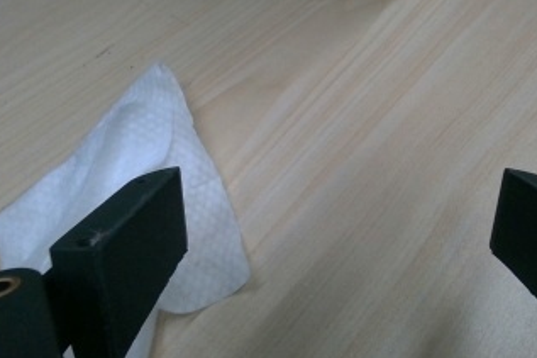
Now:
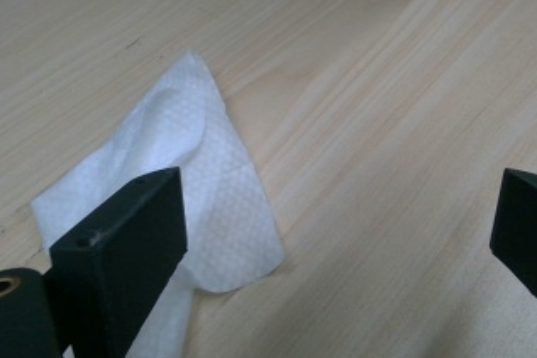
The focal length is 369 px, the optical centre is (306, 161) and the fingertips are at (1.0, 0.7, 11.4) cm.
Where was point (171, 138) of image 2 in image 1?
[137, 153]
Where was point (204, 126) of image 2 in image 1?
[170, 140]
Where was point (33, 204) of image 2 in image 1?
out of view
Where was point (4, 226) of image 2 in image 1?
out of view
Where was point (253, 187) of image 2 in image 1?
[220, 202]
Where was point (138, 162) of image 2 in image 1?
[101, 178]
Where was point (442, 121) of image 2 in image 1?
[414, 132]
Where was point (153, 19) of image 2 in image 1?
[124, 27]
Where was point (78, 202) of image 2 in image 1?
[38, 221]
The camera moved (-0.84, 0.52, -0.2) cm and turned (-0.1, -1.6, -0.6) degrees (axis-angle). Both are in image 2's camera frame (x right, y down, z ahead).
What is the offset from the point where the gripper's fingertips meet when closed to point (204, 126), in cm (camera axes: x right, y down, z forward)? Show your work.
In image 1: (170, 140)
Lens distortion: small
Without the rotation = (170, 140) rotated by (0.1, 1.6, 0.6) degrees = (182, 138)
Parallax in x = 182 - 204 = -22 px
Pixels from centre = 182 - 306 = -124 px
Depth = (focal length · move right - pixels from centre · move ahead) / parallax = (369 · (-0.84) - (-124) · (-0.2)) / (-22) = (-309.96 - 24.8) / (-22) = -334.76 / (-22) = 15.2 cm
Right of the camera = (x - centre x) · depth / focal length = (204 - 306) · 15.2 / 369 = -4.2 cm
Down from the camera = (y - centre y) · depth / focal length = (126 - 161) · 15.2 / 369 = -1.4 cm
From the fingertips = (right, down, depth) - fingertips = (-4.2, -1.4, 15.2) - (1.0, 0.7, 11.4) = (-5.2, -2.1, 3.8) cm
Between the fingers? no
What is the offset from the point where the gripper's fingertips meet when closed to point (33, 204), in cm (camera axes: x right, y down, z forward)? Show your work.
In image 1: out of view, so can't triangulate
Depth by eye ≈ 14.3 cm
Right of the camera = (x - centre x) · depth / focal length = (33 - 306) · 14.3 / 369 = -10.6 cm
Down from the camera = (y - centre y) · depth / focal length = (204 - 161) · 14.3 / 369 = 1.7 cm
From the fingertips = (right, down, depth) - fingertips = (-10.6, 1.7, 14.3) - (1.0, 0.7, 11.4) = (-11.6, 1.0, 2.9) cm
Between the fingers? no
